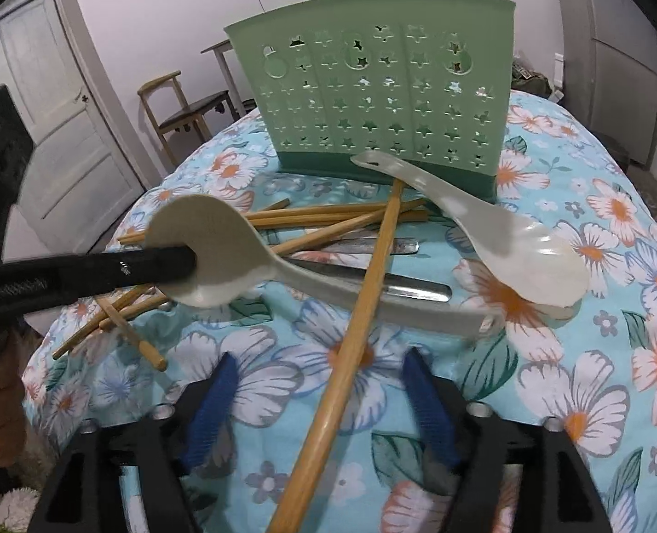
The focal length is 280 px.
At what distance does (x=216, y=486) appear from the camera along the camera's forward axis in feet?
0.274

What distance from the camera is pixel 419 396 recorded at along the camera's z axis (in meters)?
0.087

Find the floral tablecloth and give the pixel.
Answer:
(597, 394)

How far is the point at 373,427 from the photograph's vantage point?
3.77 inches

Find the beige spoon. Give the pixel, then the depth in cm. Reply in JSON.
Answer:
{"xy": [211, 247], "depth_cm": 13.0}

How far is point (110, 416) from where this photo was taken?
0.114 metres

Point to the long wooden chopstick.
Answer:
(344, 376)

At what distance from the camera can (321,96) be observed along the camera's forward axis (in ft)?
0.547

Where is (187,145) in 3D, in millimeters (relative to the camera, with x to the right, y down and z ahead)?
(-953, -841, 1646)

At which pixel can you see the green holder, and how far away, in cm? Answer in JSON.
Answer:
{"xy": [381, 91], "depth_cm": 15.0}

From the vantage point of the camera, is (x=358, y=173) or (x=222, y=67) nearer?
(x=358, y=173)

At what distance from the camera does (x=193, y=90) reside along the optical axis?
1.521m

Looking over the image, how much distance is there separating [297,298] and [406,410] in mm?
77

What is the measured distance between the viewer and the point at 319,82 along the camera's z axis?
0.158 metres

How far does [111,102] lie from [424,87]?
6.215 feet

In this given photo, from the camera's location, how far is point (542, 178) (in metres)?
0.176

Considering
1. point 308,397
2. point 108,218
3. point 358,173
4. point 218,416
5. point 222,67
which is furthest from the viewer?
point 108,218

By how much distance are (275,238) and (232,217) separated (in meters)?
0.056

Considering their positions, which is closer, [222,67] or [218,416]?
[218,416]

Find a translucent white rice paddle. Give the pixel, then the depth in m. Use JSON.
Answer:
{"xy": [501, 243], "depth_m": 0.137}

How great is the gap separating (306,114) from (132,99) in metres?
1.763

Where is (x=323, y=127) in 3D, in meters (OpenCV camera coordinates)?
(-0.003, -0.100, 0.187)
